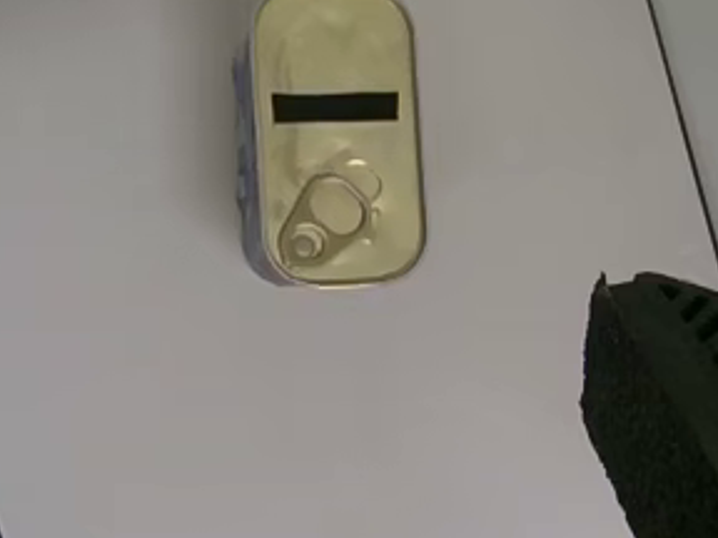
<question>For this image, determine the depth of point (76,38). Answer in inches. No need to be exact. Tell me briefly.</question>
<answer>Around 13 inches.</answer>
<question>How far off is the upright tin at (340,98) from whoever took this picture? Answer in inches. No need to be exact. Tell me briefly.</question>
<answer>Approximately 13 inches.</answer>
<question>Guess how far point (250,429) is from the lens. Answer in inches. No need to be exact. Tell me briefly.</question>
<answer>The depth is 14 inches.</answer>
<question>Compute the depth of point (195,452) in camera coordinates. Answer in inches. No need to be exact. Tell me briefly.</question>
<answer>Maybe 14 inches.</answer>
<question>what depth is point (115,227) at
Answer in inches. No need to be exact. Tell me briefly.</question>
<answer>I'd say 13 inches.</answer>
